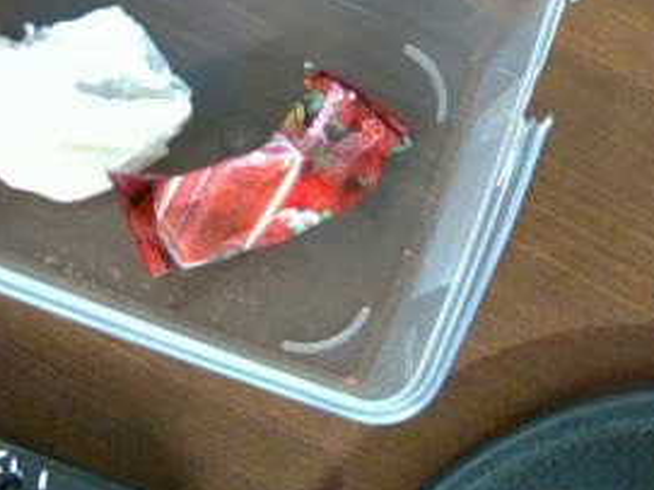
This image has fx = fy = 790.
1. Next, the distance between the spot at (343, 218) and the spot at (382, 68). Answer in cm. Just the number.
7.2
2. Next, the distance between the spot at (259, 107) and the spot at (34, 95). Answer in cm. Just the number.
8.9
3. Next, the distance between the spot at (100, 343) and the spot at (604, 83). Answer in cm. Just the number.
25.4
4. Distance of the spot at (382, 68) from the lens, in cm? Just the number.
35.3
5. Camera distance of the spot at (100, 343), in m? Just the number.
0.325
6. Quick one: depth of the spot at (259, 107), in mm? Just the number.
346
